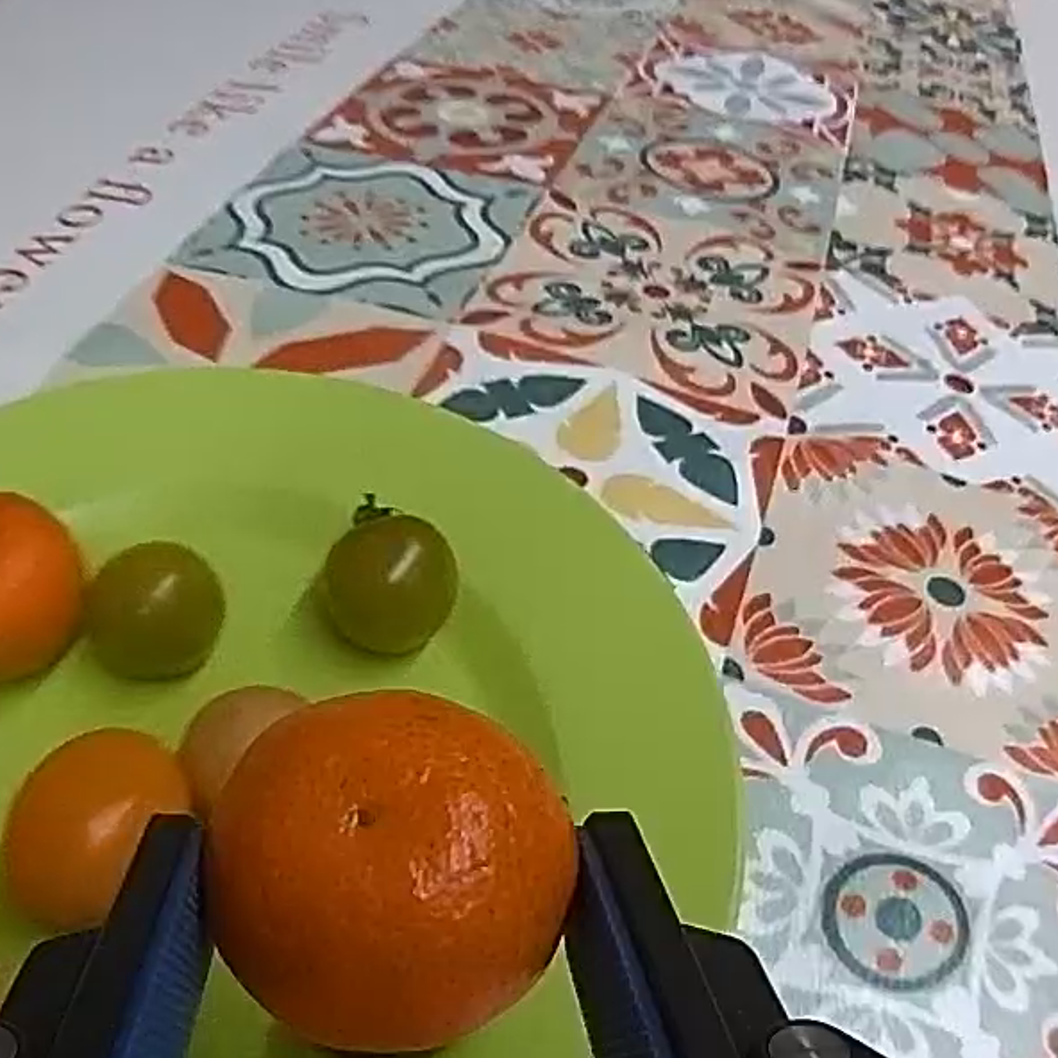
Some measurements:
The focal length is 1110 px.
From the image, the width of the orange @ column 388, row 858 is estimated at 3.7 cm.
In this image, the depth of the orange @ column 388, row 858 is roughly 10.2 cm.
